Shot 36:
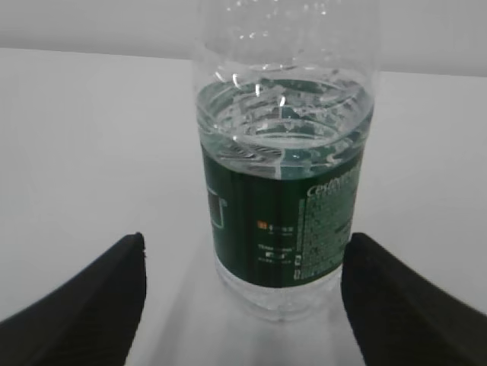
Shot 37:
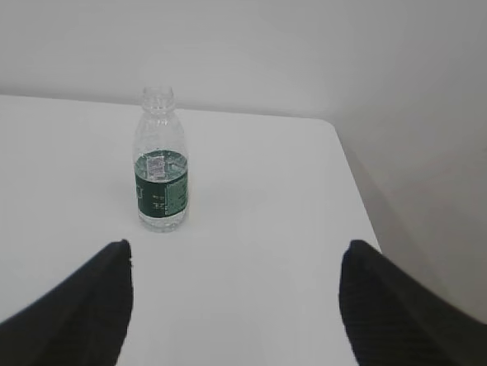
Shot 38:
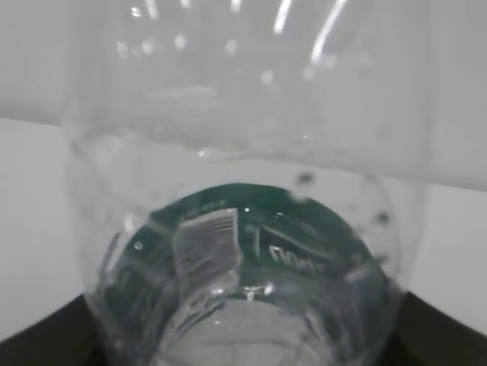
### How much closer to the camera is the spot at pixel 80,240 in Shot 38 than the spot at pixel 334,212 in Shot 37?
31.2 cm

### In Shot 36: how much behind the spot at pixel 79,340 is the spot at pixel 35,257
12.0 cm

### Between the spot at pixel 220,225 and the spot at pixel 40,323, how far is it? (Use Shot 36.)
7.4 cm

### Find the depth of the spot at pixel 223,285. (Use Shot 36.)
17.8 cm

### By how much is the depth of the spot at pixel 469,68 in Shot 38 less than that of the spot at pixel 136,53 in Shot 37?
35.5 cm

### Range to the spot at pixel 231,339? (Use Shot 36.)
15.6 cm

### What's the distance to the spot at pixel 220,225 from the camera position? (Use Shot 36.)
13.9 cm

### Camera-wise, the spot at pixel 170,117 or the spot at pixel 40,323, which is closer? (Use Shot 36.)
The spot at pixel 40,323

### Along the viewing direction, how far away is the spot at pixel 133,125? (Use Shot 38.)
36.2 cm

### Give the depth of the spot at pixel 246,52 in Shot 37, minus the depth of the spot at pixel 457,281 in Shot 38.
42.2 cm

